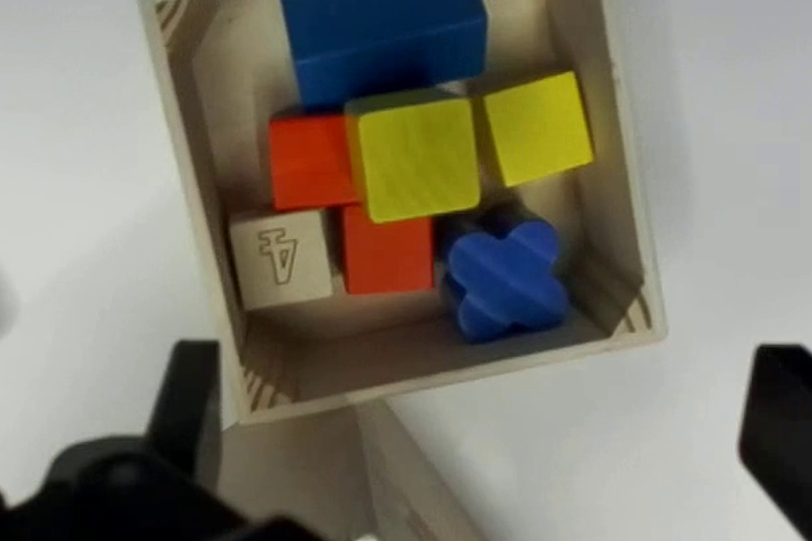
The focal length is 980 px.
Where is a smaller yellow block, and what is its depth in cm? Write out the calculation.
Location: (533, 111)
Edge pixels: (521, 85), (546, 175)
Apparent span = √((546 - 521)² + (175 - 85)²) = 93 px
Physical span ≈ 3.0 cm
Distance = focal length · physical span / apparent span = 980 · 3.0 / 93 = 31.6 cm
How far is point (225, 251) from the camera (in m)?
0.318
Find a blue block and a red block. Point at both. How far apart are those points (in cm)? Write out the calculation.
Blue block: pixel (385, 22), depth ≈ 30.0 cm
Red block: pixel (390, 249), depth ≈ 32.0 cm
Gap in the image plane ≈ 6.9 cm
Depth gap = 32.0 - 30.0 = 2.0 cm
Distance = √(gap in the image plane² + depth gap²) = √(6.9² + 2.0²) = 7.2 cm
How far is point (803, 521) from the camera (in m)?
0.141
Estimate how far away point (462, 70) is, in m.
0.317
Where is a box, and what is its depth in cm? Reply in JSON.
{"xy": [331, 351], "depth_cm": 33.6}
